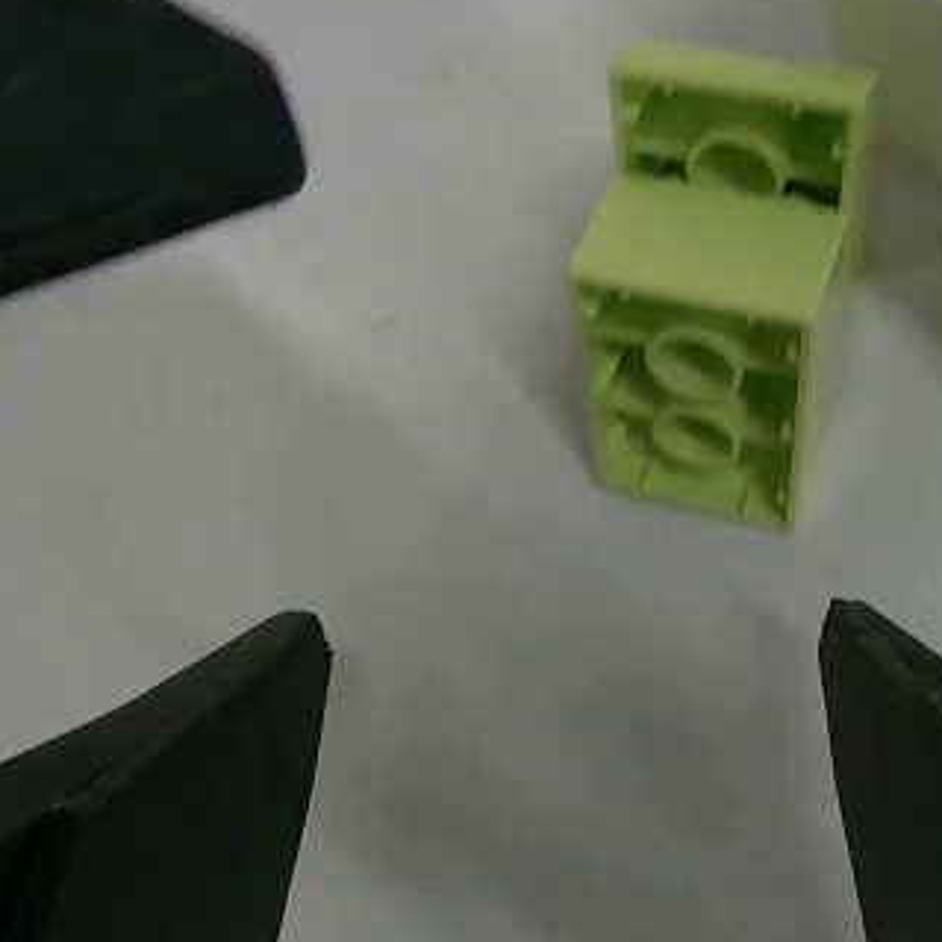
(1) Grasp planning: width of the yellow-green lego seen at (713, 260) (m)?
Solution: 0.032 m
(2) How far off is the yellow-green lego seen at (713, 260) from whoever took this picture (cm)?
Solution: 14.1 cm
